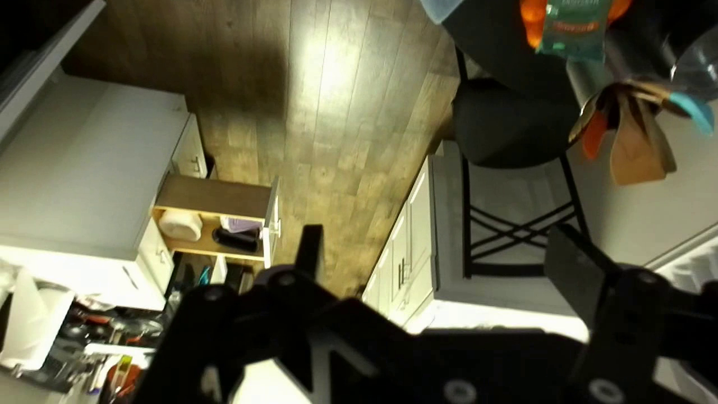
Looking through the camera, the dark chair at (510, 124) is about 1.5 meters away.
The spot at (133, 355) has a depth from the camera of 2.4 meters.
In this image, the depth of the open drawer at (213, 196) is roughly 1.7 meters.
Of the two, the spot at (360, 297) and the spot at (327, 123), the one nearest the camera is the spot at (327, 123).
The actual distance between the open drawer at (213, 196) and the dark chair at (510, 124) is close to 1.2 meters.
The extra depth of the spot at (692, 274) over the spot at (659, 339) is 1.1 meters.
